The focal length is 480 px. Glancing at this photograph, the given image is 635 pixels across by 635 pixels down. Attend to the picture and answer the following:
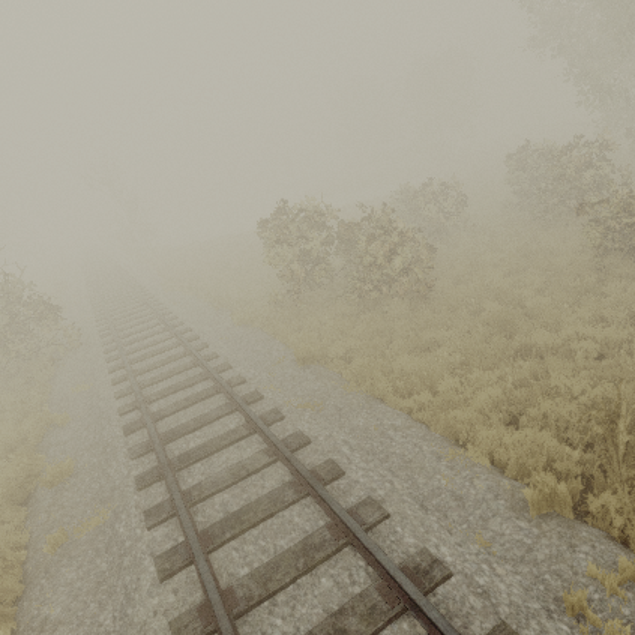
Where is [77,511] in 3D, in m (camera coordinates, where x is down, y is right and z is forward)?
(2.95, -3.69, 7.73)

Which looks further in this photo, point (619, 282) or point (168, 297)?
point (168, 297)

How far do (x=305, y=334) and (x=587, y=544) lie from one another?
8.00 m

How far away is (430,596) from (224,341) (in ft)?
31.5

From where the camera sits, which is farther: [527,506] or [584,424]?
[584,424]

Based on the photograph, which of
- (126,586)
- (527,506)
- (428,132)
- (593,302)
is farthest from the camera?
(428,132)

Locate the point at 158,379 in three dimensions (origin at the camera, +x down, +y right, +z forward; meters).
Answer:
(1.40, -3.72, 11.52)

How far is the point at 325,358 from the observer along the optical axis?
11633 millimetres

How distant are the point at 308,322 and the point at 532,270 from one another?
6273 mm

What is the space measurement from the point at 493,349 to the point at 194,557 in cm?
678

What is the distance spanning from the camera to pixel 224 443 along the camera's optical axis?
26.4 ft

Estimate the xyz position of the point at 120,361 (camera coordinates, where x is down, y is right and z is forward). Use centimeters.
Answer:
(117, -550, 1375)

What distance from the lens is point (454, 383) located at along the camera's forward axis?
330 inches

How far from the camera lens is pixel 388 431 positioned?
7.52 metres

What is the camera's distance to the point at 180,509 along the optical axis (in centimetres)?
645

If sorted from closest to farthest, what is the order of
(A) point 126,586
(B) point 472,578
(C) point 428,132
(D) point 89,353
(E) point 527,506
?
(B) point 472,578
(E) point 527,506
(A) point 126,586
(D) point 89,353
(C) point 428,132

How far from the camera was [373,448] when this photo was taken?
285 inches

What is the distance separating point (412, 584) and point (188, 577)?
263cm

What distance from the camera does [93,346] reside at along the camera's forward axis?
16068 mm

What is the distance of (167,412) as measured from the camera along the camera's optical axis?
31.9 feet

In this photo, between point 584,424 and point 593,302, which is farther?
point 593,302
